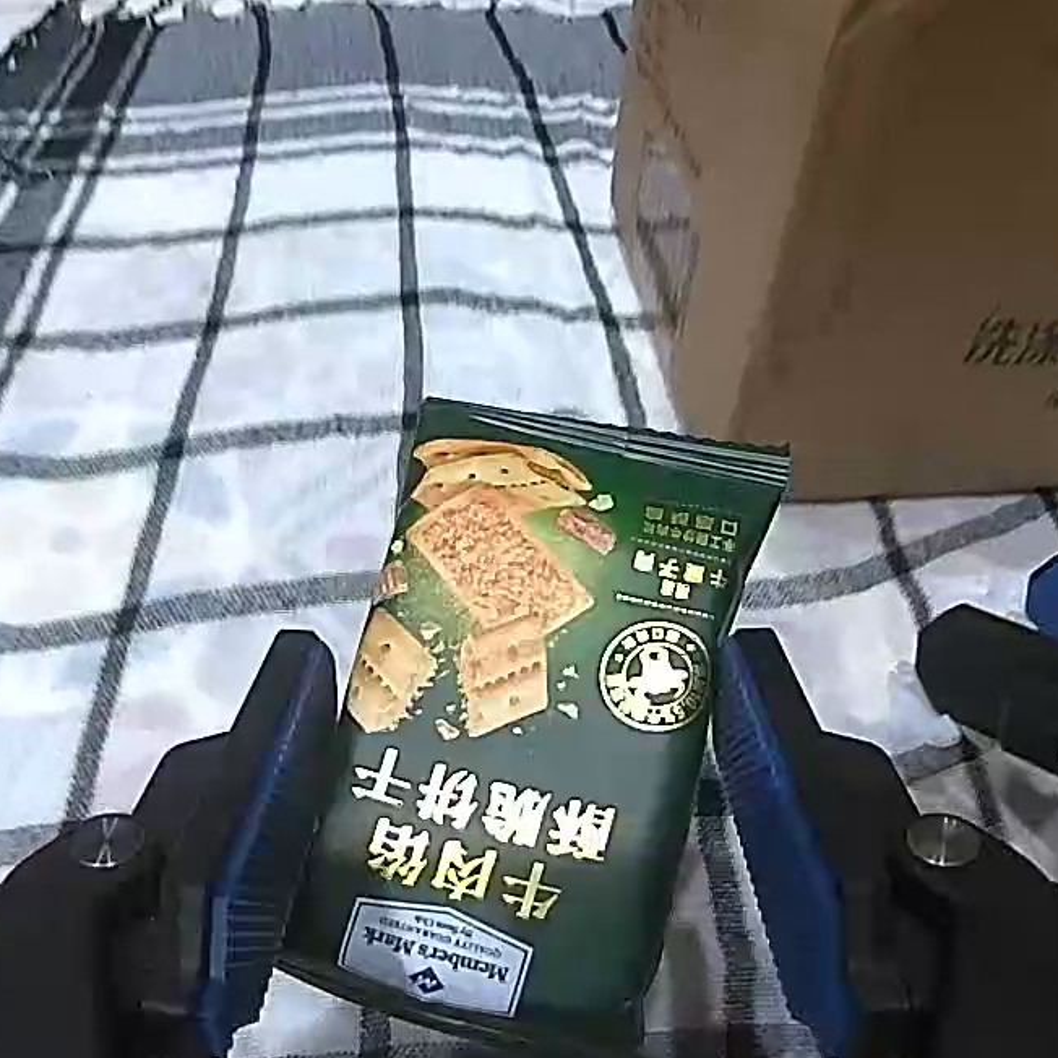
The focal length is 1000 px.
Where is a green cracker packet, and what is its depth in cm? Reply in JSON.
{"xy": [520, 729], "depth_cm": 11.3}
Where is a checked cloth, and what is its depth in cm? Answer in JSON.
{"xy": [88, 443], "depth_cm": 24.4}
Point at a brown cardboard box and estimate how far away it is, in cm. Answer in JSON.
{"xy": [1006, 172], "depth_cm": 17.9}
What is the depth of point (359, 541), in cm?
22.7
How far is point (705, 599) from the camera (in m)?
0.122
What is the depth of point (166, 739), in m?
0.182
